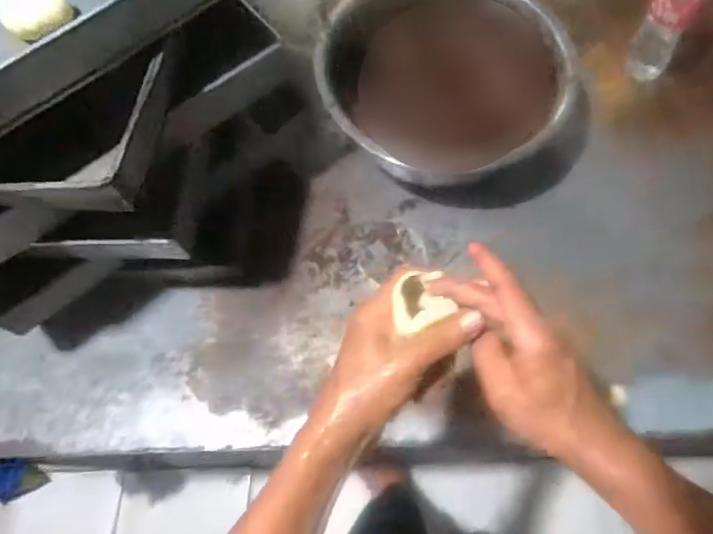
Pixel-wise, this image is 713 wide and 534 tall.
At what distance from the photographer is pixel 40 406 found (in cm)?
71.8

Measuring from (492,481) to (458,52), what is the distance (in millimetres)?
1091

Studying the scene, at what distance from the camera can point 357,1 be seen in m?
0.747

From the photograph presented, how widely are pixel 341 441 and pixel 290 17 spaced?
79.9 centimetres

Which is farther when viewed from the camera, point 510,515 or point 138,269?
point 510,515

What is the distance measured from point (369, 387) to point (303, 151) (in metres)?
0.500

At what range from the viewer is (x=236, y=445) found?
0.681 m

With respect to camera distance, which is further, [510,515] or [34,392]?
[510,515]

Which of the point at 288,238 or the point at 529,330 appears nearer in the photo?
the point at 529,330

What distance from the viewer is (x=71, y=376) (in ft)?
2.383

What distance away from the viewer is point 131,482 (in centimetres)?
141.5

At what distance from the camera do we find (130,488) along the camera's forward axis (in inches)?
55.84

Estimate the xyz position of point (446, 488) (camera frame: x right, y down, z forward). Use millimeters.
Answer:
(248, 590, 1410)

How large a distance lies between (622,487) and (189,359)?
54.7cm

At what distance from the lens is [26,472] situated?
96.0 centimetres

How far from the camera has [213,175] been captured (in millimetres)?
676

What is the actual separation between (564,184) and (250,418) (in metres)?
0.567

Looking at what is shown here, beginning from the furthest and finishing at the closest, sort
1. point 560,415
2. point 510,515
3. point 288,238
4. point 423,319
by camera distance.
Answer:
point 510,515 > point 288,238 > point 423,319 > point 560,415

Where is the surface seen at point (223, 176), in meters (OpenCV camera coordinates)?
(-0.159, -0.114, 0.688)

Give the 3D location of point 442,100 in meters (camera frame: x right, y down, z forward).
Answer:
(0.136, -0.257, 0.797)

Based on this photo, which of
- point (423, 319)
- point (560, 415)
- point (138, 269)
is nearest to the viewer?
point (560, 415)

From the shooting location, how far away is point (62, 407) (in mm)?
717

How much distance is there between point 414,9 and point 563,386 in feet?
2.022
